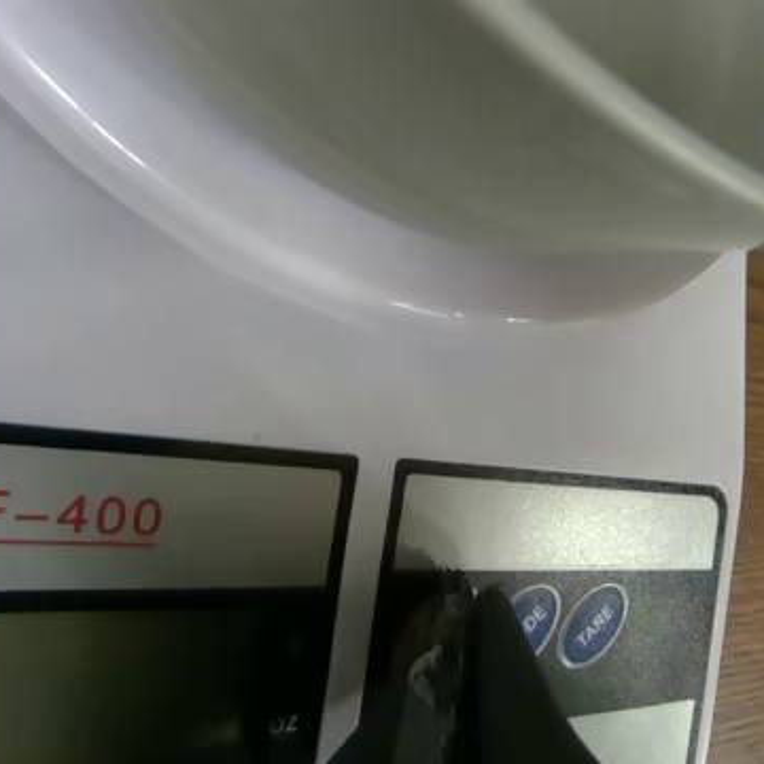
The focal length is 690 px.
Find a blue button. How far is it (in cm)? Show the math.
Position in the image: (595, 624)
Opposite edges: (563, 655), (625, 593)
Apparent size = sqrt((625 - 563)^2 + (655 - 593)^2) = 88 px
Real size ≈ 1.5 cm
Distance from the camera = focal length * real size / apparent size = 690 * 1.5 / 88 = 11.8 cm
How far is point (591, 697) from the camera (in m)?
0.115
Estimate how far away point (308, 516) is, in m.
0.091
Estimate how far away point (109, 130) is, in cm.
8.0
